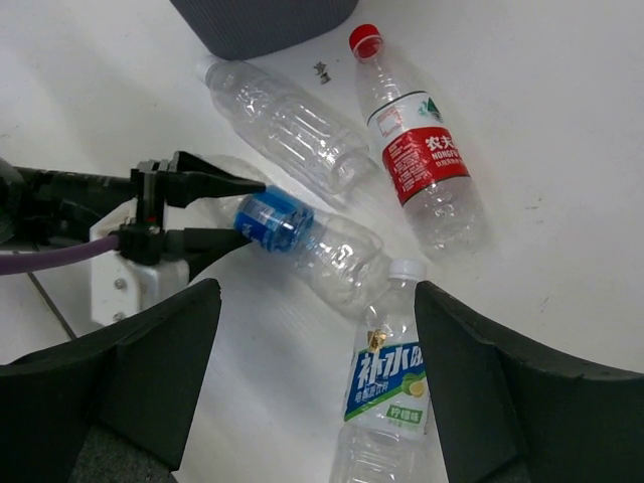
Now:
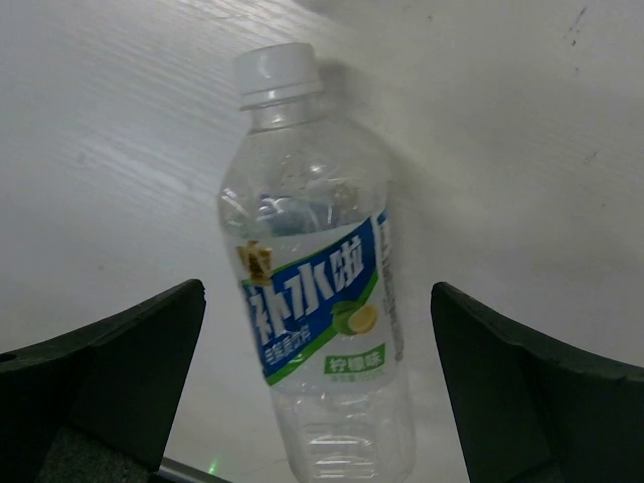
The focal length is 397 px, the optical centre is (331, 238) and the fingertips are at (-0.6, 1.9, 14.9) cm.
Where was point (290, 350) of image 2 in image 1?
[372, 395]
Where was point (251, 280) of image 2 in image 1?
[368, 349]
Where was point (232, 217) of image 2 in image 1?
[369, 319]
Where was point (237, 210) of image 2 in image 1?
[373, 314]
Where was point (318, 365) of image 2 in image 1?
[384, 409]
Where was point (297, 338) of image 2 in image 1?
[379, 388]
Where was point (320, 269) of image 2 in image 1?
[406, 352]
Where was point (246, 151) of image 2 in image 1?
[383, 294]
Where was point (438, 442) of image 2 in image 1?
out of view
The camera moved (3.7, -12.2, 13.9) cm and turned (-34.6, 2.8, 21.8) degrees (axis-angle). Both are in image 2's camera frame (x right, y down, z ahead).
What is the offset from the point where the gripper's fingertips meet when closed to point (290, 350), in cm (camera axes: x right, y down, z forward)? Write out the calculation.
Match in image 1: (372, 395)
Lens distortion: small
Corrected for the turn = (372, 395) rotated by (34.6, -2.8, -21.8) degrees = (359, 130)
Shift in y = 130 − 350 = -220 px
Pixels from centre = 130 − 238 = -108 px
Depth = (focal length × move down − pixels from centre × move ahead) / shift = (397 × (-12.2) − (-108) × 13.9) / (-220) = (-4843.4 − (-1501.2)) / (-220) = -3342.2 / (-220) = 15.2 cm
Right of the camera = (x − centre x) × depth / focal length = (290 − 331) × 15.2 / 397 = -1.6 cm
Down from the camera = (y − centre y) × depth / focal length = (350 − 238) × 15.2 / 397 = 4.3 cm
Offset = (right, down, depth) − fingertips = (-1.6, 4.3, 15.2) − (-0.6, 1.9, 14.9) = (-1.0, 2.4, 0.3) cm
Between the fingers? maybe
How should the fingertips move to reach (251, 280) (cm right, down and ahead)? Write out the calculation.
Match in image 1: (368, 349)
Lens distortion: small
Corrected for the turn = (368, 349) rotated by (34.6, -2.8, -21.8) degrees = (341, 89)
Shift in y = 89 − 280 = -191 px
Pixels from centre = 89 − 238 = -149 px
Depth = (focal length × move down − pixels from centre × move ahead) / shift = (397 × (-12.2) − (-149) × 13.9) / (-191) = (-4843.4 − (-2071.1)) / (-191) = -2772.3 / (-191) = 14.5 cm
Right of the camera = (x − centre x) × depth / focal length = (251 − 331) × 14.5 / 397 = -2.9 cm
Down from the camera = (y − centre y) × depth / focal length = (280 − 238) × 14.5 / 397 = 1.5 cm
Offset = (right, down, depth) − fingertips = (-2.9, 1.5, 14.5) − (-0.6, 1.9, 14.9) = (-2.3, -0.4, -0.4) cm
Between the fingers? maybe
